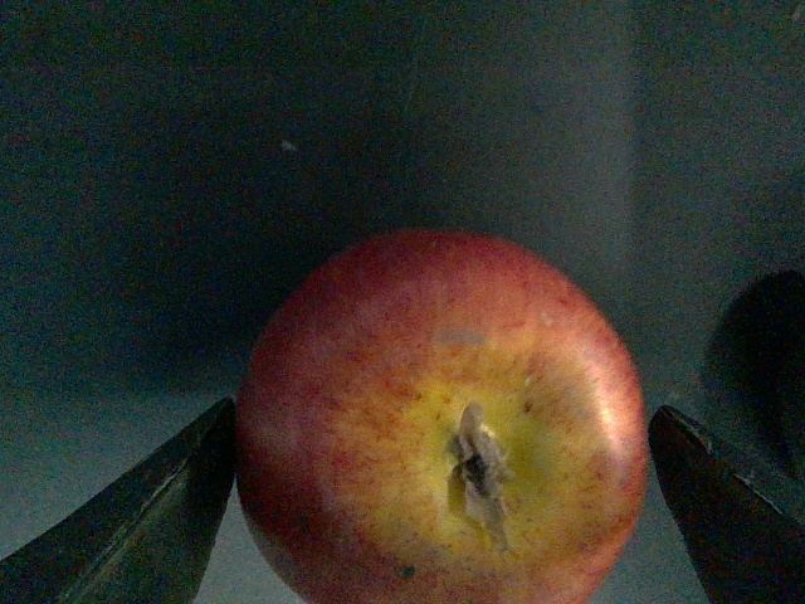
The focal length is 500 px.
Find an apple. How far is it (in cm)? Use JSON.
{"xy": [440, 429], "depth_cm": 7.2}
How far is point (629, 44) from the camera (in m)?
0.145
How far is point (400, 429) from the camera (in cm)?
7.2
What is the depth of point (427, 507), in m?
0.071
